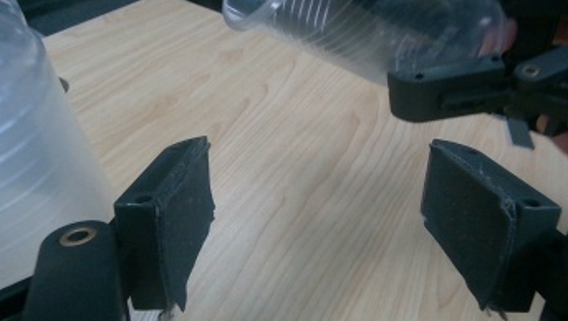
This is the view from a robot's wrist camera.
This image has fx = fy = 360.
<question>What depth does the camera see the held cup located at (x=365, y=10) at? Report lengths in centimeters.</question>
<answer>10.8</answer>
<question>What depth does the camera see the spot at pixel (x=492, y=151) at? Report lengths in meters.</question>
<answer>0.346</answer>
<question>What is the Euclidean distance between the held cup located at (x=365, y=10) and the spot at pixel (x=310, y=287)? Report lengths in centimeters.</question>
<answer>17.8</answer>
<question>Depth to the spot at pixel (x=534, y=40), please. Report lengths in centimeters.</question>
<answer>17.1</answer>
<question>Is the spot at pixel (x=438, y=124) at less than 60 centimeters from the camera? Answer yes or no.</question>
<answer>Yes</answer>
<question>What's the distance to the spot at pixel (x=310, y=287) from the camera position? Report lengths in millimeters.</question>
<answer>232</answer>
